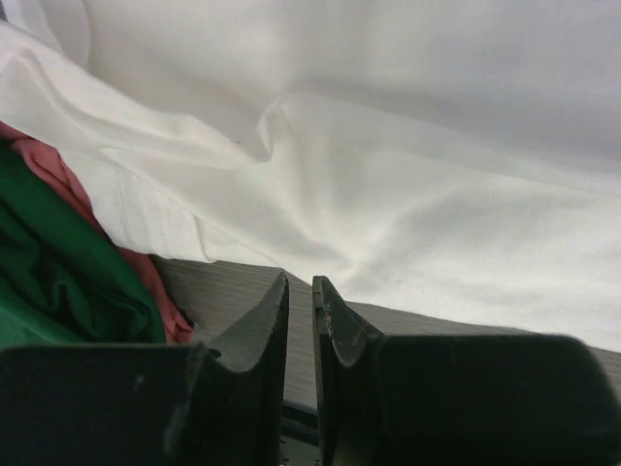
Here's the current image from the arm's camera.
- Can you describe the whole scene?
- A large, wrinkled white cloth covers most of the upper part of a grey, wood-like surface. Green and reddish-pink fabric lies along the left side. The dark jaws of a gripper reach in from the bottom edge.
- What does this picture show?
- A dark gripper is held above white, green and reddish-pink fabric lying on a grey surface.
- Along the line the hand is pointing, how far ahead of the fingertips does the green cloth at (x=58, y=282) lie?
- The approach-axis offset between the TCP and the green cloth at (x=58, y=282) is 35 mm.
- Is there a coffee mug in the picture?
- No, there isn't.
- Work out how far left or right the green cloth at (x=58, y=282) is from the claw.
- The TCP must translate sideways to align with the green cloth at (x=58, y=282), by 140 mm left.
